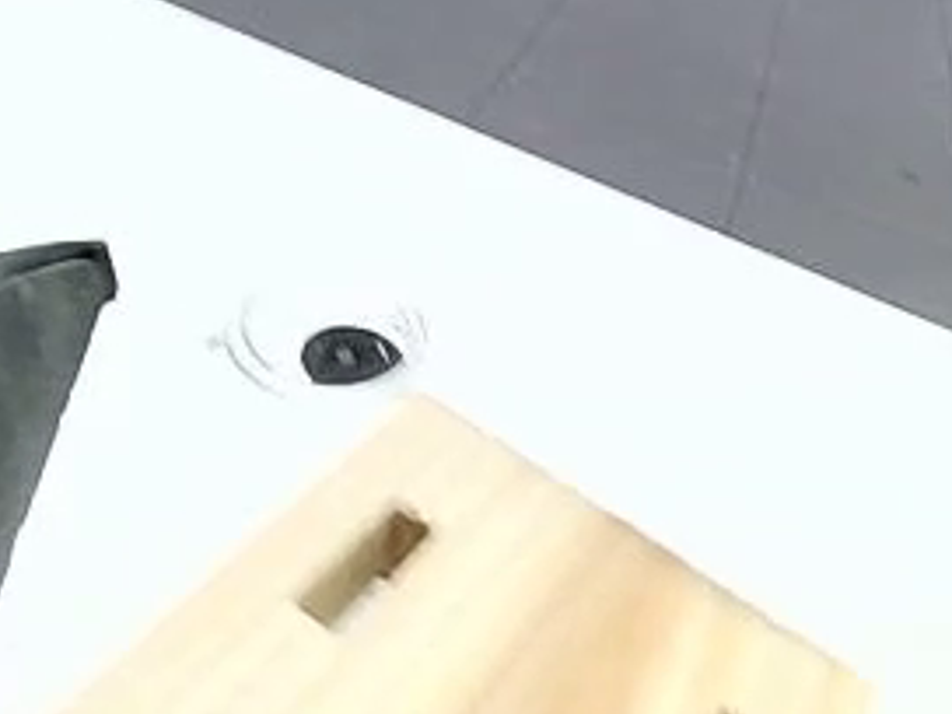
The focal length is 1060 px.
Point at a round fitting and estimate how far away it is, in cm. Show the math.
Location: (344, 351)
Endpoints: (215, 346), (425, 346)
Span in the image = 425 − 215 = 210 px
Real span ≈ 6.8 cm
Depth = focal length × real span ÷ span in the image = 1060 × 6.8 ÷ 210 = 34.3 cm
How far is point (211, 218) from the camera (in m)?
0.385
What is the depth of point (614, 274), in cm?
43.1
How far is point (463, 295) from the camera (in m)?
0.397
